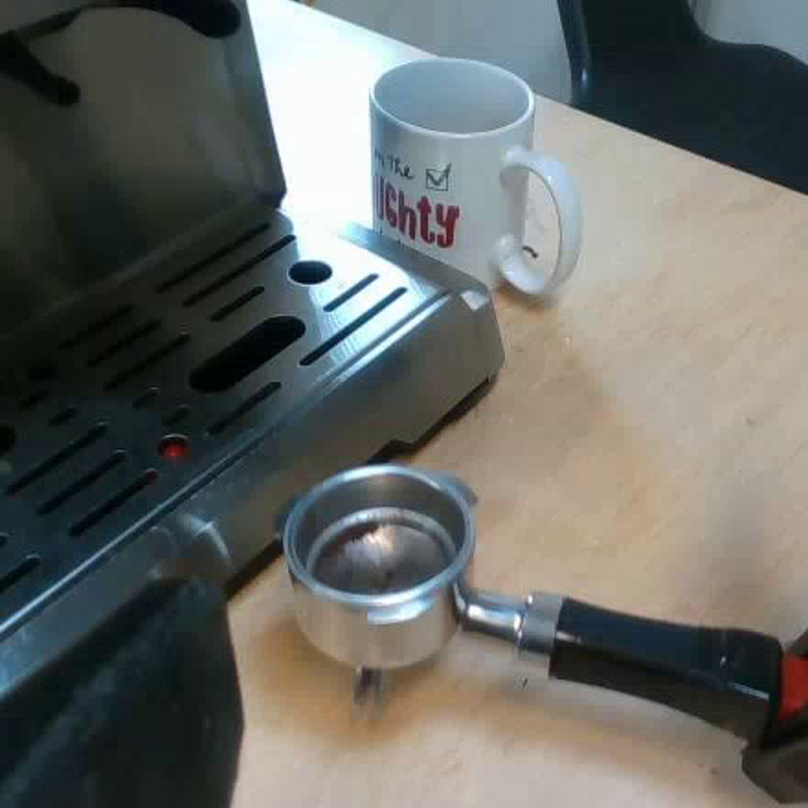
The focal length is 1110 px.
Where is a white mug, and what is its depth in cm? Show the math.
Location: (458, 171)
Edges: (371, 179), (570, 179)
Span in pixels = 570 - 371 = 199 px
Physical span: about 10.2 cm
Distance from the camera = focal length * physical span / span in pixels = 1110 * 10.2 / 199 = 56.9 cm
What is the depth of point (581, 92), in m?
1.124
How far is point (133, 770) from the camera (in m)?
0.093
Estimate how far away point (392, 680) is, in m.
0.402
